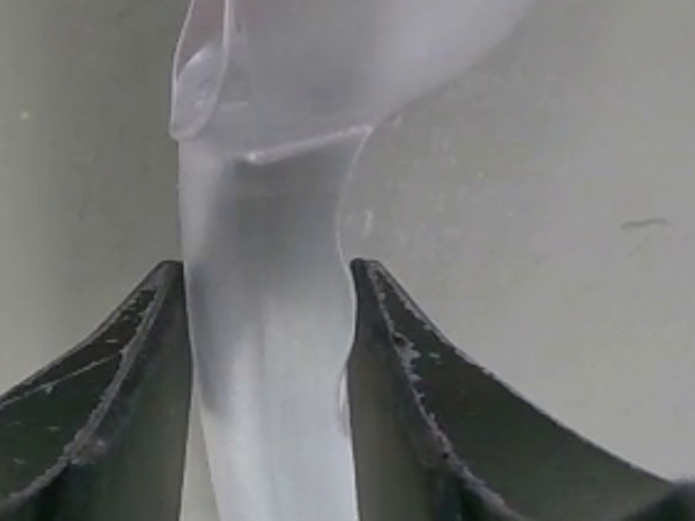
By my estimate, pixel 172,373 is 11.8 cm from the camera.
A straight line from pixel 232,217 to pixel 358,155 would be 2.2 cm long.
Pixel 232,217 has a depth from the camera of 15.3 cm.
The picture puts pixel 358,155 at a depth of 15.5 cm.
